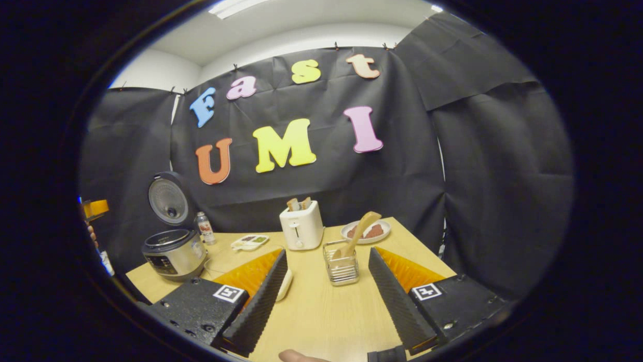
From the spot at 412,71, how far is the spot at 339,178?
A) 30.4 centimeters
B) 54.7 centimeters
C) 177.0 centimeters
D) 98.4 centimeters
D
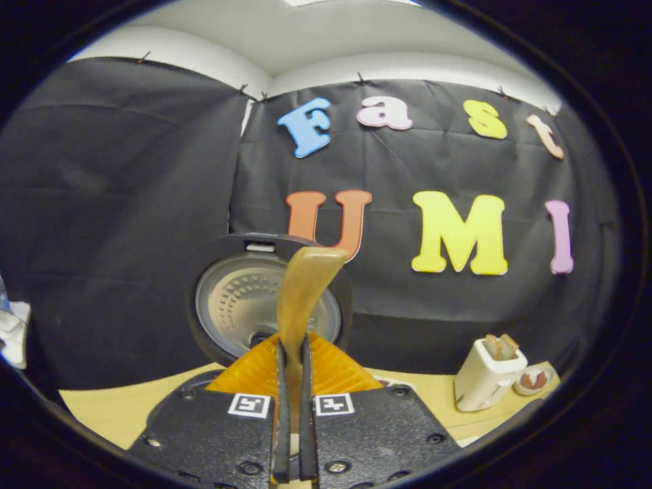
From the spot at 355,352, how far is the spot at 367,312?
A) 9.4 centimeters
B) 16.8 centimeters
B
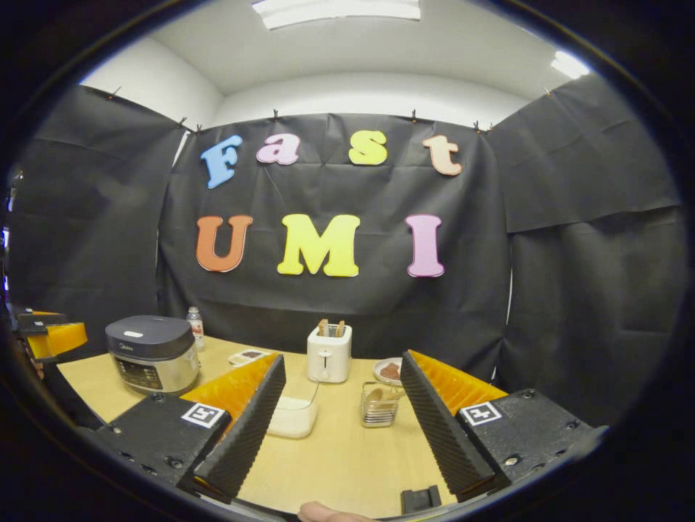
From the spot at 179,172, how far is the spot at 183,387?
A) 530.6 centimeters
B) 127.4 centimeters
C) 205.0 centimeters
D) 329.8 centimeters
B
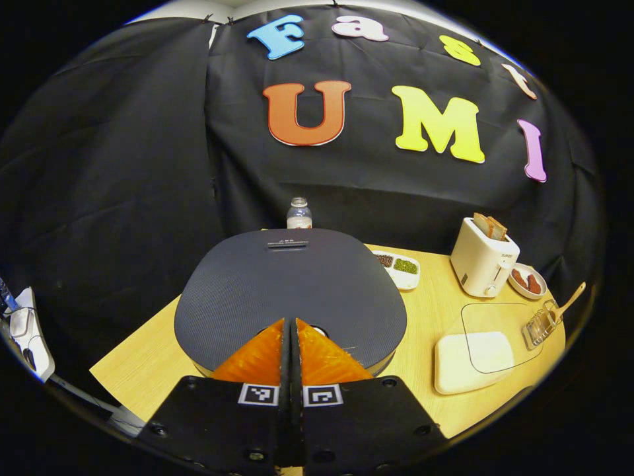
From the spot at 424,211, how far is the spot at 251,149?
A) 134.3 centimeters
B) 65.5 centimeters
B
